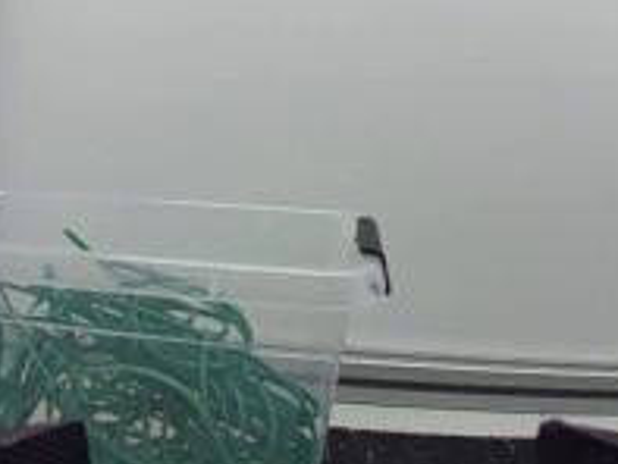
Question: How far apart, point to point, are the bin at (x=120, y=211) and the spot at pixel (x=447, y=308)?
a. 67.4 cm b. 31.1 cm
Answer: b.

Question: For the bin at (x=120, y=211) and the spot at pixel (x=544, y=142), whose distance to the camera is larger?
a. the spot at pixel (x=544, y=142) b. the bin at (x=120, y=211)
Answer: a.

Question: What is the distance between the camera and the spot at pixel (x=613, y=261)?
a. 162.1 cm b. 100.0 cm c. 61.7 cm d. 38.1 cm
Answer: c.

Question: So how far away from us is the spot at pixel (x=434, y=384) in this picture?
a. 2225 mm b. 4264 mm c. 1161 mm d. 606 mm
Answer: d.

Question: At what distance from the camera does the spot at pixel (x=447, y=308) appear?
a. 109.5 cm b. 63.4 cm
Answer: b.

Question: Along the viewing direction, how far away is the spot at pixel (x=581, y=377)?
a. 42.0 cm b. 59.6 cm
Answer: b.

